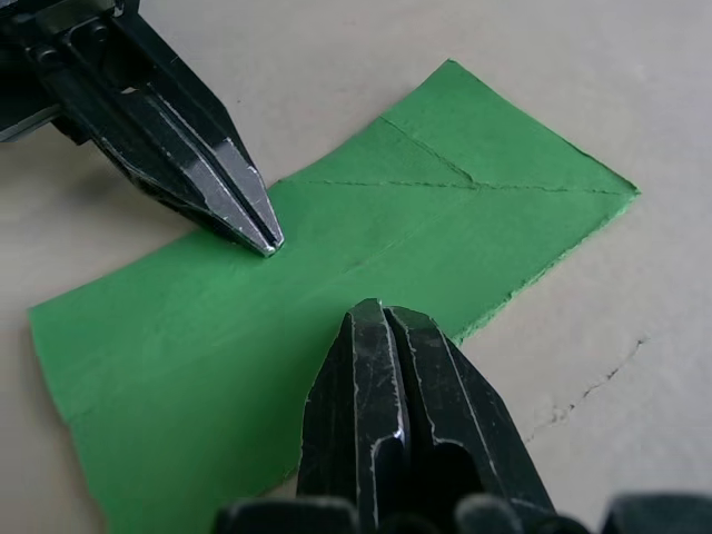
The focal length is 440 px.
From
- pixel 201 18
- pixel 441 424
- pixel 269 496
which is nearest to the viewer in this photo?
pixel 441 424

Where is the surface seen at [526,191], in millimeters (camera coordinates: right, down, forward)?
(46, -19, 117)

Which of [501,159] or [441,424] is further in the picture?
[501,159]

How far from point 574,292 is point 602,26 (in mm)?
106

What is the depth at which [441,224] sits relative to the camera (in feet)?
0.38

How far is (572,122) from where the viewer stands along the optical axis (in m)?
0.13

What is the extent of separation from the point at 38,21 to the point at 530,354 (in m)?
0.15

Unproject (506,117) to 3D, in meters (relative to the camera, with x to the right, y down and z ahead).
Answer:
(0.046, -0.045, 0.133)

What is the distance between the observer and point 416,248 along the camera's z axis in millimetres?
113

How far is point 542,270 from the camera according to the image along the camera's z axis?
0.10 metres

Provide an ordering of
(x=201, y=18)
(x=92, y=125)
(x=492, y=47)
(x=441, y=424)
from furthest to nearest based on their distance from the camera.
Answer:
1. (x=201, y=18)
2. (x=492, y=47)
3. (x=92, y=125)
4. (x=441, y=424)

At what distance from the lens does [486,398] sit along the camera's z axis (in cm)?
6.7

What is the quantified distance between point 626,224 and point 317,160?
0.09 m

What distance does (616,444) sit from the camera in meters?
0.08

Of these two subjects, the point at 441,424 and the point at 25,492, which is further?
the point at 25,492

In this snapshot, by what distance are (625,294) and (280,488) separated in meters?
0.09

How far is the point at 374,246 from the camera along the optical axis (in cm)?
11.5

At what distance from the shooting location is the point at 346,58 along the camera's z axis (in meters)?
0.16

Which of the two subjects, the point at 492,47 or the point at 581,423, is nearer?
the point at 581,423

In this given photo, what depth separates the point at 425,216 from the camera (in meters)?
0.12

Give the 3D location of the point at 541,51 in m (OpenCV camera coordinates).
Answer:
(0.063, -0.072, 0.147)

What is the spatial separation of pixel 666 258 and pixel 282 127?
0.12m

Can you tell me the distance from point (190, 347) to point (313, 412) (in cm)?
5.4
